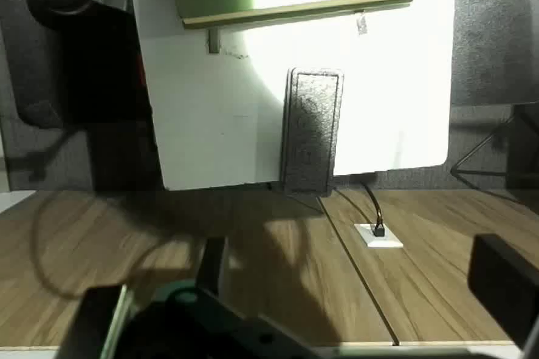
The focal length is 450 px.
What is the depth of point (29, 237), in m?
1.102
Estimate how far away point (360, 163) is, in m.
0.466
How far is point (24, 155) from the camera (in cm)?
147.6
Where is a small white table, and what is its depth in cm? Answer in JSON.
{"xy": [217, 133], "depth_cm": 45.5}
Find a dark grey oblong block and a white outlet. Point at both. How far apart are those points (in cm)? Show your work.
Dark grey oblong block: at (313, 133), depth ≈ 44.9 cm
White outlet: at (383, 243), depth ≈ 106.5 cm
Difference across the image ≈ 28.0 cm
Depth difference = 106.5 - 44.9 = 61.6 cm
Total distance = sqrt(difference across the image^2 + depth difference^2) = sqrt(28.0^2 + 61.6^2) = 67.7 cm
